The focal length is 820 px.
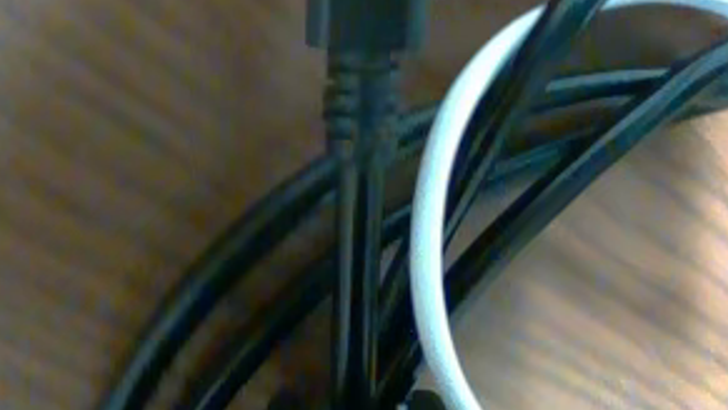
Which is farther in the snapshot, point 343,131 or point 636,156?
point 636,156

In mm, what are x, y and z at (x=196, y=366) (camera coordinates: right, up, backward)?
(-19, -18, -93)

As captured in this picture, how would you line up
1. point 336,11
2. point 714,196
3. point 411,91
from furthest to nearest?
point 714,196 > point 411,91 > point 336,11

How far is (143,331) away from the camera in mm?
89

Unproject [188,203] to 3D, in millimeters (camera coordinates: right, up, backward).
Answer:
(-19, 0, -87)

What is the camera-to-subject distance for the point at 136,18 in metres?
0.079

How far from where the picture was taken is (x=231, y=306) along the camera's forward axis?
92mm

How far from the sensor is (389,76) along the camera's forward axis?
3.15 inches

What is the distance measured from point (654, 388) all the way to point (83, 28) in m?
0.096

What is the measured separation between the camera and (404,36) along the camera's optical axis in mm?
76

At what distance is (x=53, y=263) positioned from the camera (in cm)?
8.3

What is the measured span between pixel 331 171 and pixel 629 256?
0.048 metres

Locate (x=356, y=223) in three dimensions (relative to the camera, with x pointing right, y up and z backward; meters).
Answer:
(-0.001, -0.002, -0.085)

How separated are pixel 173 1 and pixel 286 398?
4.4 cm

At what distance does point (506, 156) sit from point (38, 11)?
0.058 m

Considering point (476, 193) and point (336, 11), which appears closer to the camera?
point (336, 11)

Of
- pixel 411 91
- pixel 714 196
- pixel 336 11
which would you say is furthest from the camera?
pixel 714 196

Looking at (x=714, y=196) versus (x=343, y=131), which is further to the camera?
(x=714, y=196)

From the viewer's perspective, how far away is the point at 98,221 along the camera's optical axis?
8.3cm

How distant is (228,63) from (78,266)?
26 millimetres

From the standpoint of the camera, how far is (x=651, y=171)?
0.113 m

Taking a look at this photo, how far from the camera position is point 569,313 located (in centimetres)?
11.4
